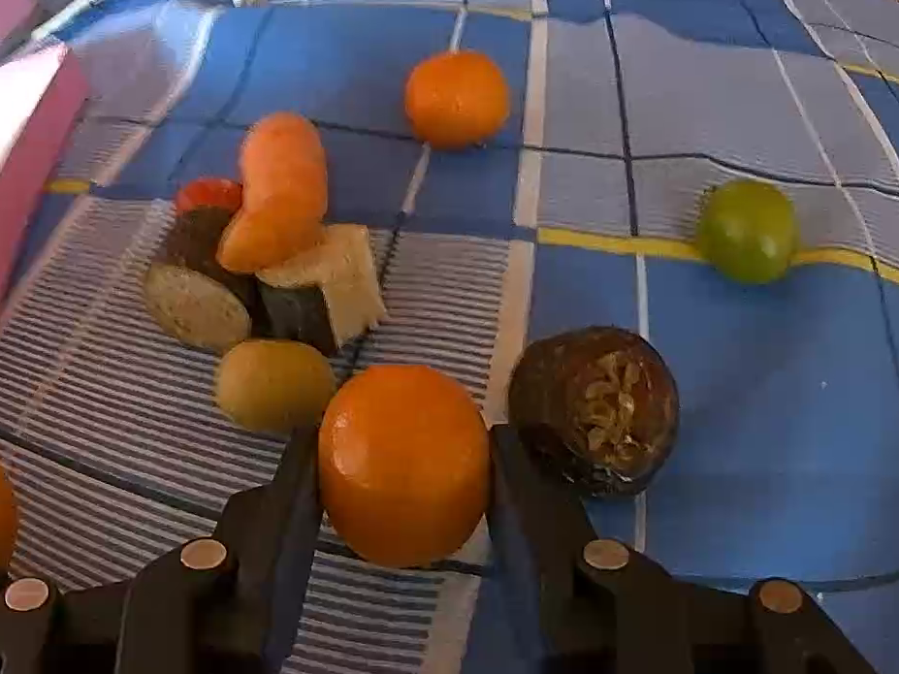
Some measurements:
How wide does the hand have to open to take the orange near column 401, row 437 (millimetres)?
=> I'd estimate 31 mm.
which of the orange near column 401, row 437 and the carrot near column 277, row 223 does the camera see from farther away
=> Probably the carrot.
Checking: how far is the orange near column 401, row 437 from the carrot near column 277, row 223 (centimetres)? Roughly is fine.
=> The distance is about 6 cm.
